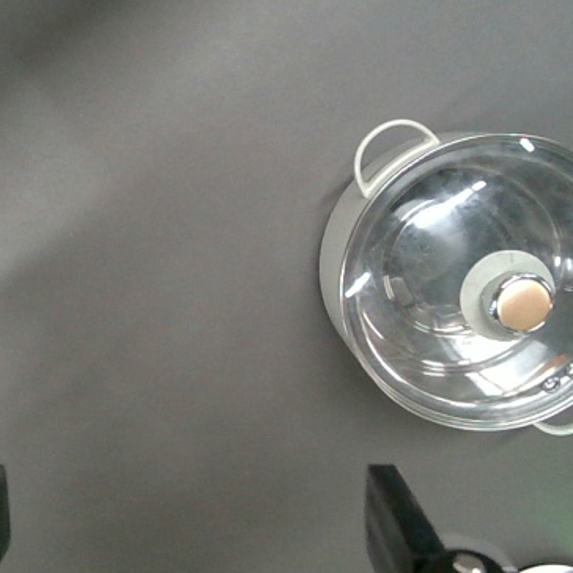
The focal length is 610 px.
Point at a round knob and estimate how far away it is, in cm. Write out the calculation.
Position in the image: (523, 299)
Opposite edges: (491, 303), (551, 303)
Size in pixels = 551 - 491 = 60 px
Real size ≈ 3.9 cm
Depth = focal length · real size / size in pixels = 610 · 3.9 / 60 = 39.6 cm
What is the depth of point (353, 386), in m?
0.63
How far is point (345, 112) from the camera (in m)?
0.59
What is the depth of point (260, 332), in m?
0.63
